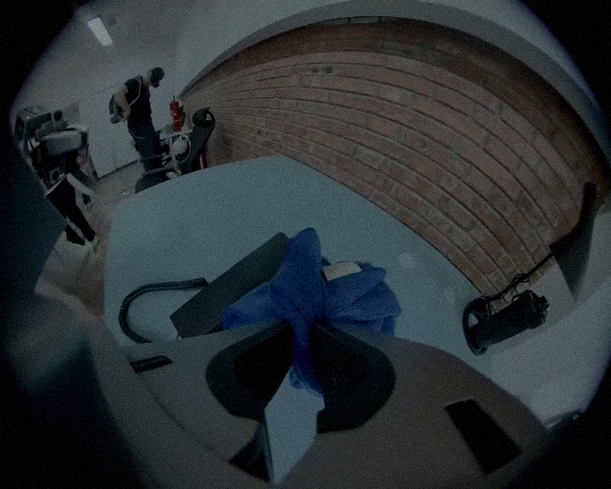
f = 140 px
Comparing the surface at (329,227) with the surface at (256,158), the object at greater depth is the surface at (256,158).
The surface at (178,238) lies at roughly 260 millimeters from the camera.
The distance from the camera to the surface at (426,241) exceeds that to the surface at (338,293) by 336 millimeters.
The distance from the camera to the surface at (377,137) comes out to 399 millimeters.
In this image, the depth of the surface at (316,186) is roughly 521 millimeters.
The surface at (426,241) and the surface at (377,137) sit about 409 millimeters from each other.
